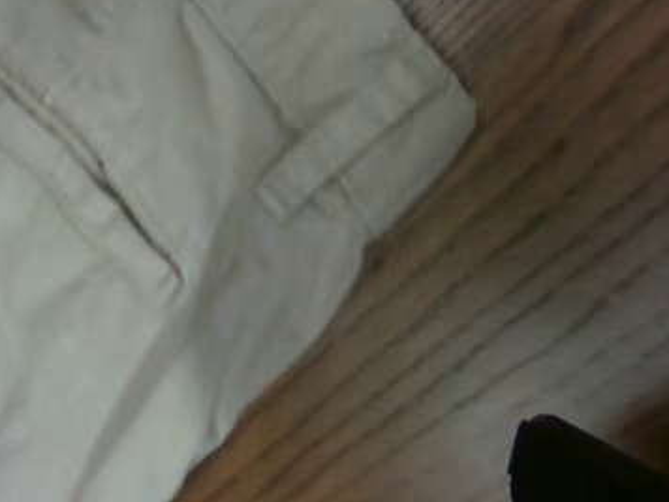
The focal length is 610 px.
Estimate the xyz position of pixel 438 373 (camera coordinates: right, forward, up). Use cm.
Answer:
(3.1, 20.1, -3.8)

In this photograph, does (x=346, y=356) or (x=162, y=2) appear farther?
(x=346, y=356)

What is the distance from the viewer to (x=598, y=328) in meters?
0.191

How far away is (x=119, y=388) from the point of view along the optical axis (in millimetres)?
219

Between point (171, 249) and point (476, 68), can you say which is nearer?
point (476, 68)

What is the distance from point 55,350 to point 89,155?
0.078 m

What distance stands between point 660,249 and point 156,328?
0.155 meters

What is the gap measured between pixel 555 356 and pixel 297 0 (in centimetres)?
12.8

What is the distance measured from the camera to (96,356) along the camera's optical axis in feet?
0.712

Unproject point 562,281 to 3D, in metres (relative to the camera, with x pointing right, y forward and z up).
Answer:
(0.064, 0.188, -0.008)

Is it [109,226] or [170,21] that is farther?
[109,226]

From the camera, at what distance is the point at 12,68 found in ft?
0.618

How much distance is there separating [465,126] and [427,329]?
6.3 cm

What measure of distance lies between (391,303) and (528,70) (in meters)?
0.077

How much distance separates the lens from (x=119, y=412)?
0.222 metres

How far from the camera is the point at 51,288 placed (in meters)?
0.211

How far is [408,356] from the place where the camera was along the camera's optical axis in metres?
0.201

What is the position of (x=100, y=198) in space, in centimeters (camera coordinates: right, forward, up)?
(-8.0, 19.8, 1.8)

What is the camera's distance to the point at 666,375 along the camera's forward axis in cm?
19.2

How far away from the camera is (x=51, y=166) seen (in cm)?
19.7

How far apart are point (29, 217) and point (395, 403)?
0.142 metres
